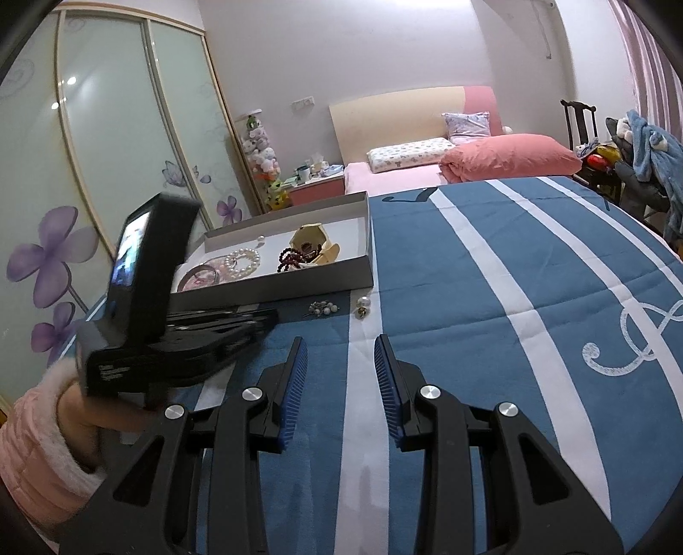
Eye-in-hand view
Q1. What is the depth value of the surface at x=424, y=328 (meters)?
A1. The depth is 0.196m.

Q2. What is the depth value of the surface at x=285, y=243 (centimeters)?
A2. Looks like 39.2cm.

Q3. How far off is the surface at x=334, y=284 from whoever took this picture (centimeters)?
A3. 25.6cm or so.

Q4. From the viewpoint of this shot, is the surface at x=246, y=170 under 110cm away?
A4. Nope

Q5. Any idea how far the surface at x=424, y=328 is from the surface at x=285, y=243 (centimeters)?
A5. My estimate is 26.3cm.

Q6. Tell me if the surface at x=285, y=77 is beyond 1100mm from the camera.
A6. Yep

